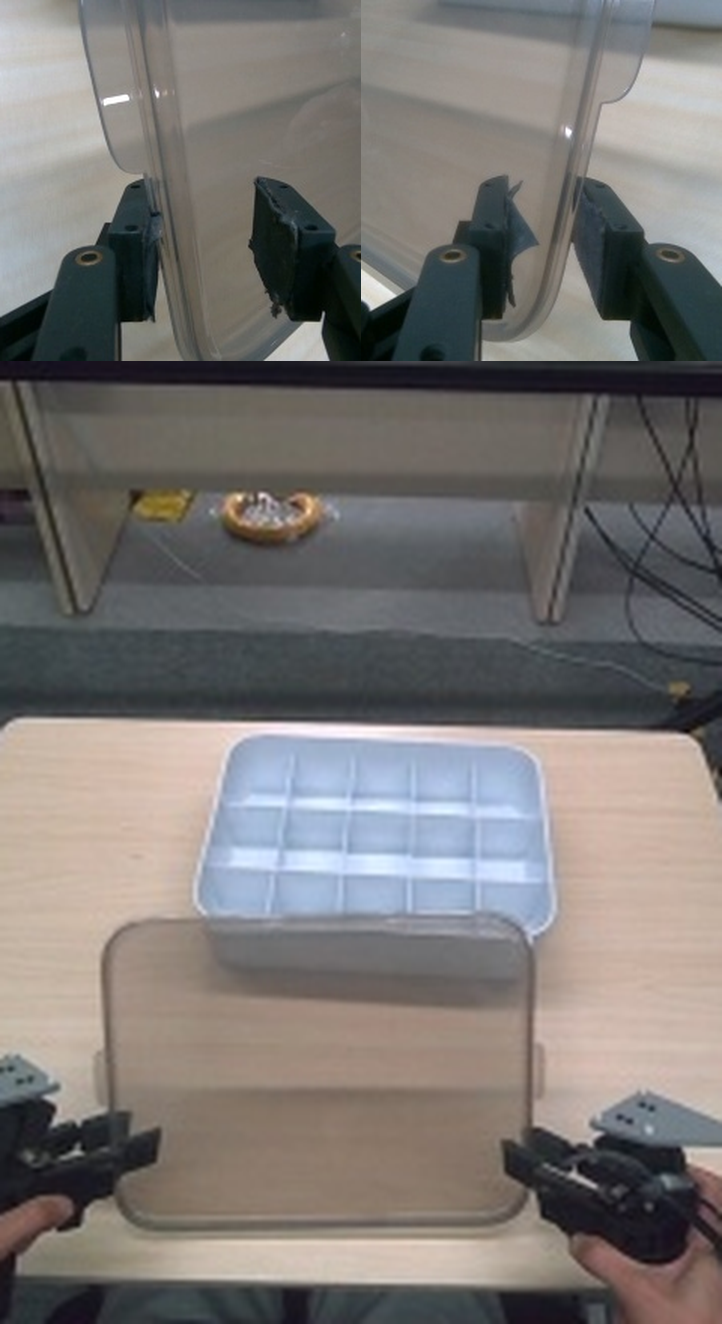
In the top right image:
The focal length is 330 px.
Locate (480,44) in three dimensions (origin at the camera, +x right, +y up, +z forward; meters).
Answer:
(-0.050, 0.112, 0.265)

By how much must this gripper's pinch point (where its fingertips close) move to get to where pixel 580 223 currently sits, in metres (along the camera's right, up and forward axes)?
(0.013, -0.006, -0.017)

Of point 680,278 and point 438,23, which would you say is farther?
point 438,23

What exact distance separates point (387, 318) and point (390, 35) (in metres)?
0.325

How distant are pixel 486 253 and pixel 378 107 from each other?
22.2 cm

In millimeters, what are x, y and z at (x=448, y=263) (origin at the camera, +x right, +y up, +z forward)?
(-19, -17, 66)

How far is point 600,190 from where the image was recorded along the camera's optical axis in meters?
0.096

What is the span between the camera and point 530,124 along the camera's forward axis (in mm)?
203

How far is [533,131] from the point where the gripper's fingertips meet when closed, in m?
0.094

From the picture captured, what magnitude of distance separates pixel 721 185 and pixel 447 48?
231 millimetres

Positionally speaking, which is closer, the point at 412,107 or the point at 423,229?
the point at 423,229

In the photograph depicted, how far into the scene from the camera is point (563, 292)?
0.134 meters

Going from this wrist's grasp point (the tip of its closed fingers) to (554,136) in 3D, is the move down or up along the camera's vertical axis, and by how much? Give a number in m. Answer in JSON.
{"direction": "up", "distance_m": 0.032}

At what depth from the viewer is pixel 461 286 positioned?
0.195 feet

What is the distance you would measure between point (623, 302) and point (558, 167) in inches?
4.28

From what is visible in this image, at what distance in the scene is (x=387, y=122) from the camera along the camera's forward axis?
9.26 inches

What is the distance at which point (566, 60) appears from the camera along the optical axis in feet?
0.740

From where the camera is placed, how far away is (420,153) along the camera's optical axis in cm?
21.0

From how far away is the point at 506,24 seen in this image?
0.274m

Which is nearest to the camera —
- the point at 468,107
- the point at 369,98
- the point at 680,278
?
the point at 680,278

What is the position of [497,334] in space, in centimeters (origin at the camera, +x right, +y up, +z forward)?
(-1.7, -5.9, 12.3)

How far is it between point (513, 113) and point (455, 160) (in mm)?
49

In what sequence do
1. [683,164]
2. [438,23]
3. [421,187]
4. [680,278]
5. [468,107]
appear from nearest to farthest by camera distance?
[680,278]
[683,164]
[421,187]
[468,107]
[438,23]

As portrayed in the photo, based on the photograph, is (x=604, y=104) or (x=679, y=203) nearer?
(x=679, y=203)

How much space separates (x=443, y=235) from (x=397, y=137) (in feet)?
0.304

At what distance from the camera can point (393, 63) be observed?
27.9cm

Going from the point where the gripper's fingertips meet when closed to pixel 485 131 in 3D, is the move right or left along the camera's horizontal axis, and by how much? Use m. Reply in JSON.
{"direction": "left", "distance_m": 0.035}
